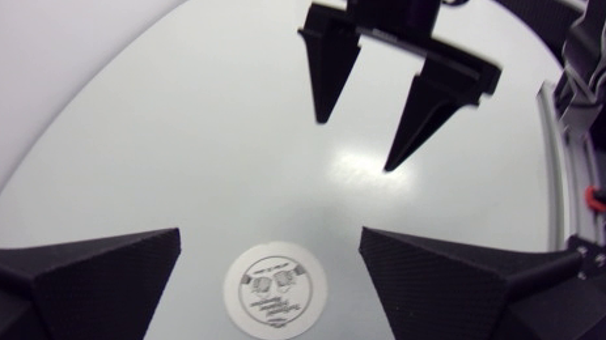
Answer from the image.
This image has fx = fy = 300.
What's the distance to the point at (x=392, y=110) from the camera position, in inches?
15 in.

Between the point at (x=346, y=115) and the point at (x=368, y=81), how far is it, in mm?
78 mm.

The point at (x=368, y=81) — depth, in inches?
16 in.

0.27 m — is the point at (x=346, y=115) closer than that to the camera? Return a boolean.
False

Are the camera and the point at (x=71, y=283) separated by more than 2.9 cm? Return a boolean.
True

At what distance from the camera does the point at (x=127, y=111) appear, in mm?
441 mm.

